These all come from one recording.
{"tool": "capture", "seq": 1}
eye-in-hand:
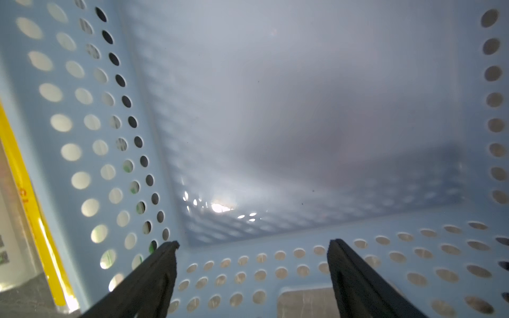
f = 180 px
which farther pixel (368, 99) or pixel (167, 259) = Pixel (368, 99).
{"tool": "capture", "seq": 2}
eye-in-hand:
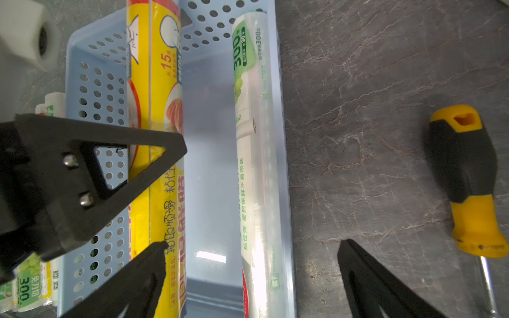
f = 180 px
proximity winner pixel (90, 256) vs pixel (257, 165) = Pixel (257, 165).
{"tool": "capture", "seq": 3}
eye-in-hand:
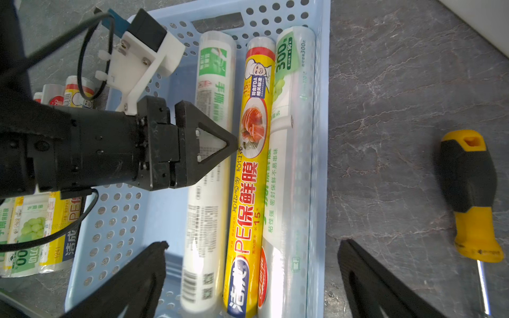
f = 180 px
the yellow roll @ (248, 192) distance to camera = 7.9 inches.
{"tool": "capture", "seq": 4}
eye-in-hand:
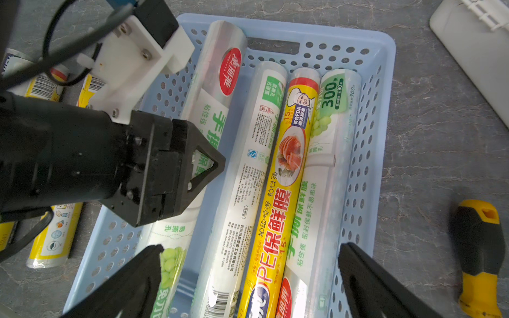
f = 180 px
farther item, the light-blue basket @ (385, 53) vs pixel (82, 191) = The light-blue basket @ (385, 53).
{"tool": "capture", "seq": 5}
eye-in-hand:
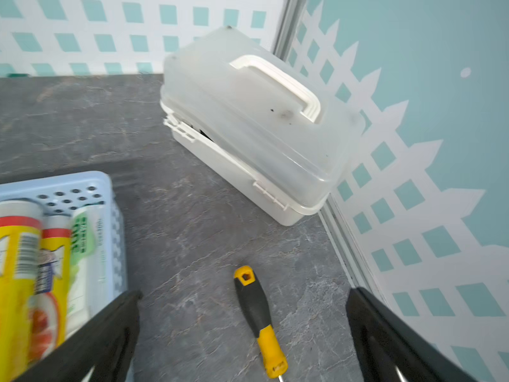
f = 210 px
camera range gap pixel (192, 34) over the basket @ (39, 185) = 8.6 inches.
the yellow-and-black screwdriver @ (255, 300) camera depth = 9.9 inches.
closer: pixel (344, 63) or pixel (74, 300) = Pixel (74, 300).
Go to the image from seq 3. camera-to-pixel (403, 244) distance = 7.3 inches.
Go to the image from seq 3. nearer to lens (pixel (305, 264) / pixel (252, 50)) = Pixel (305, 264).
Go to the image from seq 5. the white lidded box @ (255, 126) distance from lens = 9.6 inches.
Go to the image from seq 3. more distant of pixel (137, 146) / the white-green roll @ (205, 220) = The white-green roll @ (205, 220).
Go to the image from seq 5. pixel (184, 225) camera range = 11.9 inches.
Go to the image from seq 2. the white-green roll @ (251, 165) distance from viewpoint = 6.7 inches.
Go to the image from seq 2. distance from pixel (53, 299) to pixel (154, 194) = 13.0 inches.
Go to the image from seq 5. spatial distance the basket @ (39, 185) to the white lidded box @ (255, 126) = 9.1 inches.
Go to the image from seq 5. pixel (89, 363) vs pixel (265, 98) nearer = Pixel (89, 363).
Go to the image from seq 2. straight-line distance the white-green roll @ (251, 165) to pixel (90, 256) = 9.0 inches.
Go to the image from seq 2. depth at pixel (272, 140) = 6.6 inches.
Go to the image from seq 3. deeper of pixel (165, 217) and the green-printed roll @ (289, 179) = Pixel (165, 217).
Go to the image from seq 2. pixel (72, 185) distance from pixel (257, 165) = 4.9 inches.
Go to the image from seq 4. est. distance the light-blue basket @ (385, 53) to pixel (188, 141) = 8.3 inches.
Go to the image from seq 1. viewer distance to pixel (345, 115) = 5.4 inches.
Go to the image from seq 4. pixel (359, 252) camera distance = 3.4 inches.
